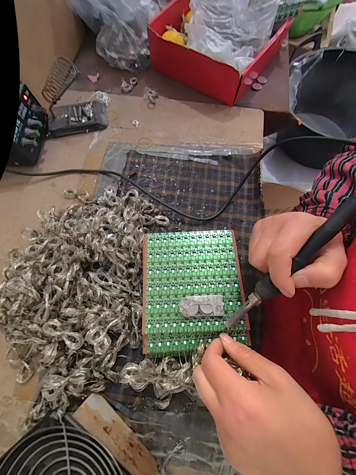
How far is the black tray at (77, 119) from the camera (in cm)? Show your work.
Endpoints: (48, 124), (107, 113)
Actual size ≈ 11.7 cm
Size in pixels = √((107 − 48)² + (124 − 113)²) = 60 px
Focal length ≈ 190 px
Depth = focal length × actual size / size in pixels = 190 × 11.7 / 60 = 37.0 cm
